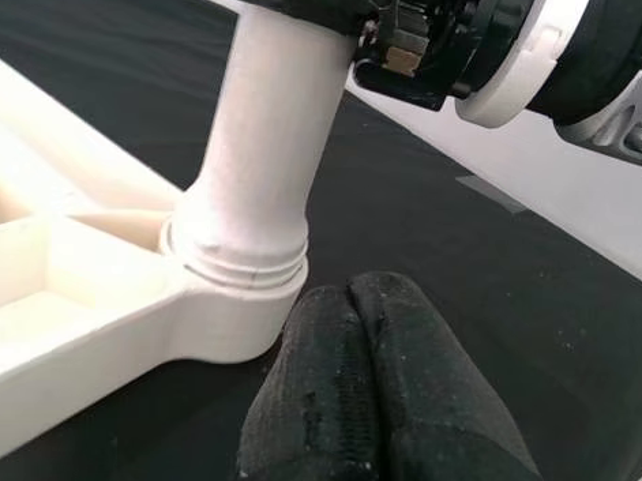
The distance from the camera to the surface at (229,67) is 0.193 m.
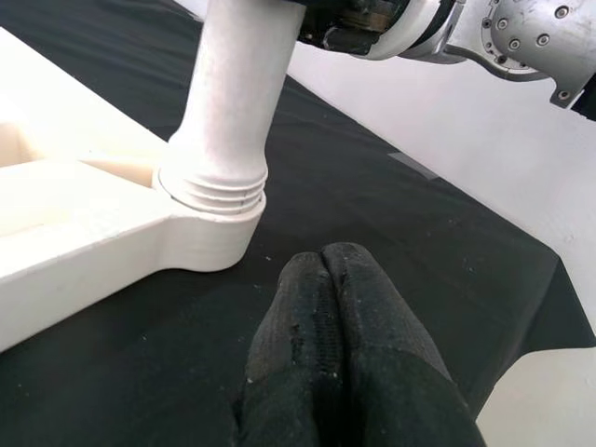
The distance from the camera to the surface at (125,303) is 0.202 m.
